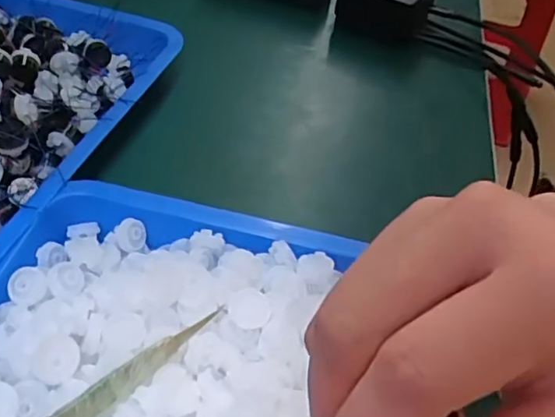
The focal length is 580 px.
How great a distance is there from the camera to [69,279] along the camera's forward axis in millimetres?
314

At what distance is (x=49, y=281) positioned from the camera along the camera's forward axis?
308 millimetres

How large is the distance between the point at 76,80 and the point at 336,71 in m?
0.23

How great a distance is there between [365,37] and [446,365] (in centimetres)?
49.2

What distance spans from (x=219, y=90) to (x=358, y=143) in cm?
12.9

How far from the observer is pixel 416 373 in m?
0.12

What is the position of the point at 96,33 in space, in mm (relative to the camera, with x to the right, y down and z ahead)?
(-162, -157, 491)

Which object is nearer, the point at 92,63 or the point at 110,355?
the point at 110,355

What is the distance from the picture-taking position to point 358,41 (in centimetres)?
56.4

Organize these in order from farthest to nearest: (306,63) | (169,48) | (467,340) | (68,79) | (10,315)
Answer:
(306,63) > (169,48) > (68,79) > (10,315) > (467,340)

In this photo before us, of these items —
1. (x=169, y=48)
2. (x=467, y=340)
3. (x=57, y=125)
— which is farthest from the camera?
(x=169, y=48)

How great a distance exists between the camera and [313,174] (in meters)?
0.44

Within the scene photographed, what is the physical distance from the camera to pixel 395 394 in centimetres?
12.5

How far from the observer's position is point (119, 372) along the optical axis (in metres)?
0.26

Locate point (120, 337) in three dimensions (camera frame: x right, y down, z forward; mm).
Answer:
(-77, 62, 277)

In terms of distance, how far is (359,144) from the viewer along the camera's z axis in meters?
0.47

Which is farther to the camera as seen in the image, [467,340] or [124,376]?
[124,376]

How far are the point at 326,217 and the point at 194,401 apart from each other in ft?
0.61

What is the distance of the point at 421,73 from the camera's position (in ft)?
1.78

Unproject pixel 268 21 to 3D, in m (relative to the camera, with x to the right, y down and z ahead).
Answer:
(-0.010, -0.190, 0.577)

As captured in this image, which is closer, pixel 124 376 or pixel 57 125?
pixel 124 376

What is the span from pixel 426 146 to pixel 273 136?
122 millimetres

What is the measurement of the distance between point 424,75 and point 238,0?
0.20 metres
